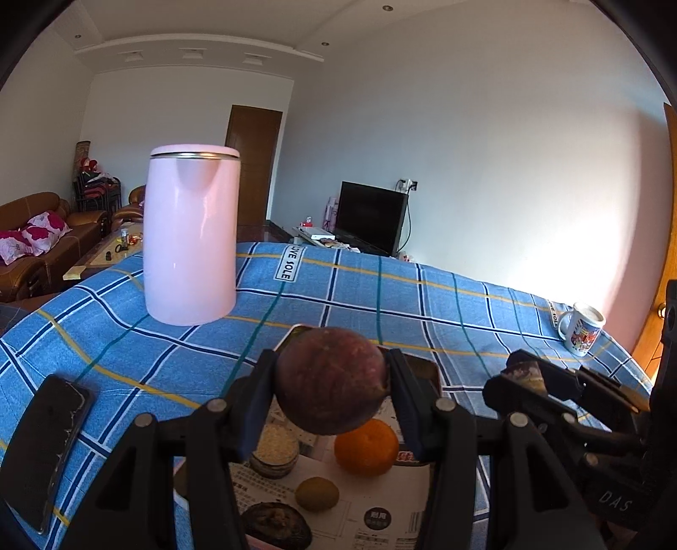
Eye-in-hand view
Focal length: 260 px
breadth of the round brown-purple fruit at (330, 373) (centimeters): 4.5
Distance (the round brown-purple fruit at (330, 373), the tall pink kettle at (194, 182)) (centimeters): 24.5
